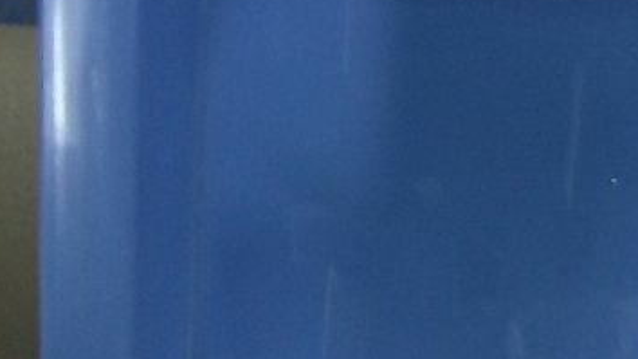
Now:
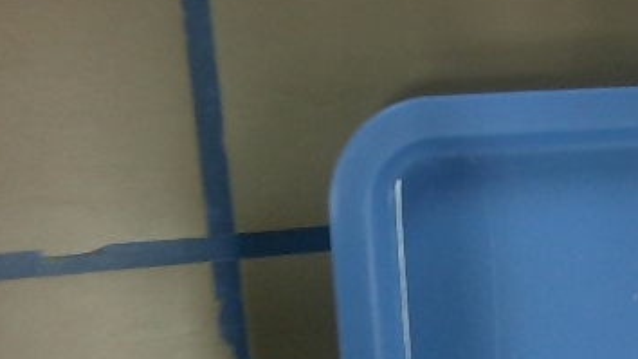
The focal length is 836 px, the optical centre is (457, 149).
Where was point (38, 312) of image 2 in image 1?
out of view
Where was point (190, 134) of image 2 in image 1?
out of view
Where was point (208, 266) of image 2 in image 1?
out of view
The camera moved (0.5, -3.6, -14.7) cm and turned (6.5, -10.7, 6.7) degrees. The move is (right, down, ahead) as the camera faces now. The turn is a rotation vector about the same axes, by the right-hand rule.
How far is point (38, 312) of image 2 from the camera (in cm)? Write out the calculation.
Match in image 1: out of view, so can't triangulate
Estimated depth ≈ 30.5 cm
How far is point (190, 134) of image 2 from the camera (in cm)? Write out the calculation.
Match in image 1: out of view, so can't triangulate
Estimated depth ≈ 30.4 cm
